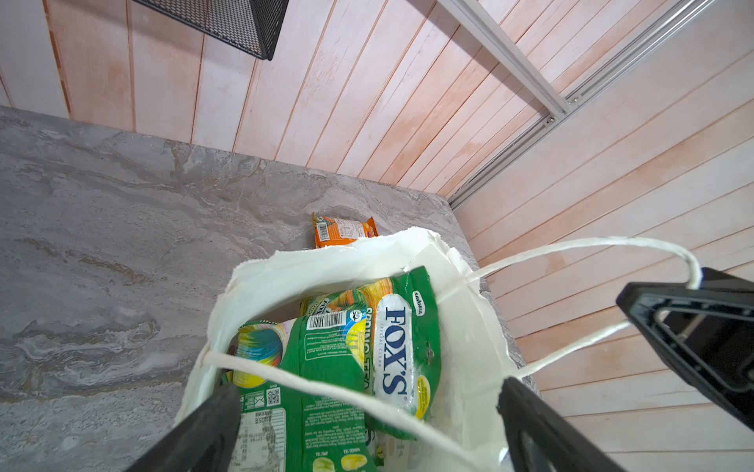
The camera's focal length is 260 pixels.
Query: Distance between end-effector fingertips and the orange pouch? Give it in centimeters. Number only.
Result: 40
